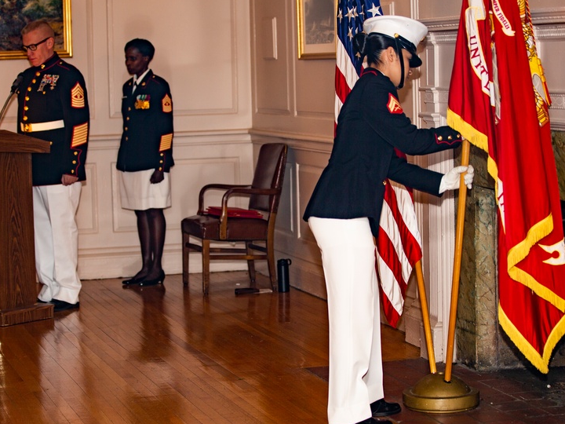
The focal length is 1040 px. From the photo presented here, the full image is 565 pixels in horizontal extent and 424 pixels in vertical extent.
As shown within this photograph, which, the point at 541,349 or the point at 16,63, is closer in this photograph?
the point at 541,349

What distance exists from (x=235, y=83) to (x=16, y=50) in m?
1.82

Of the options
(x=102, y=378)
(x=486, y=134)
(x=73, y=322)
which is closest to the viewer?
(x=486, y=134)

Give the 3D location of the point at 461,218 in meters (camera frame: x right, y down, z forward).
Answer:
(0.78, 0.03, 4.53)

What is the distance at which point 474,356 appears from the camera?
5.38 metres

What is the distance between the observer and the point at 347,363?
431 cm

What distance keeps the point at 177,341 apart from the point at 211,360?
0.54 meters

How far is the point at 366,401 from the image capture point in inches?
173

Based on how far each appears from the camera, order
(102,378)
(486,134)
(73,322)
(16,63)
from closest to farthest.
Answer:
1. (486,134)
2. (102,378)
3. (73,322)
4. (16,63)

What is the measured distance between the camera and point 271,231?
7825mm

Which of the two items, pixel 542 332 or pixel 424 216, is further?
pixel 424 216

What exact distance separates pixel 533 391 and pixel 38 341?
117 inches

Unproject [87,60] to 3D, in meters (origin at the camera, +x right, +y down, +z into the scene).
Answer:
(-1.58, -1.23, 8.42)

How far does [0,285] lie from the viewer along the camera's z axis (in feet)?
22.1

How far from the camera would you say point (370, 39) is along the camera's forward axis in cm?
436

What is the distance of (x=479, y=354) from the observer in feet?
17.6

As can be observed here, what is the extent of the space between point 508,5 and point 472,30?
7.7 inches

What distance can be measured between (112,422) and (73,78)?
3190 mm

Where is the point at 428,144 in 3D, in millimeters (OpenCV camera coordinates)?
(591, -273, 4240)

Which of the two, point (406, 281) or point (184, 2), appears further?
point (184, 2)

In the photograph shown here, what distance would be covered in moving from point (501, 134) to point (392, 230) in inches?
31.2

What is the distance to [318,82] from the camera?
24.7 feet

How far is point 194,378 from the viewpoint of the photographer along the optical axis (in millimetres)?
5406
